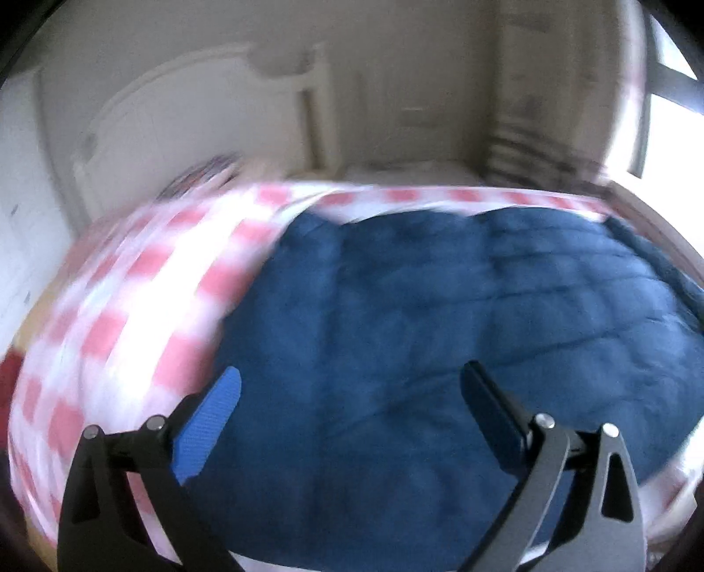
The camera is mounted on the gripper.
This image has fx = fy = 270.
Depth comparison between the white headboard @ (197, 109) and point (522, 266): which is farther? Answer: The white headboard @ (197, 109)
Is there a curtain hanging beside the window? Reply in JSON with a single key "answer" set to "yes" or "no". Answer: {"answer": "yes"}
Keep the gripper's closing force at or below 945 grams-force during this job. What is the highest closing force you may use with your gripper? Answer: 945 grams-force
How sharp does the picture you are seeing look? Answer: Soft and rather blurry
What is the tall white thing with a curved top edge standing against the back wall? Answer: A bed headboard
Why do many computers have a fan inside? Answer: The fan moves air to carry heat away from parts such as the processor.
What's the camera's distance to point (312, 64)? Answer: 77.0cm
distance camera the dark blue puffer jacket @ (440, 308) Answer: 17.6cm
Please tell me the depth of the red-and-white checked bed cover @ (131, 308) as seen from the camera. Answer: 21.7cm
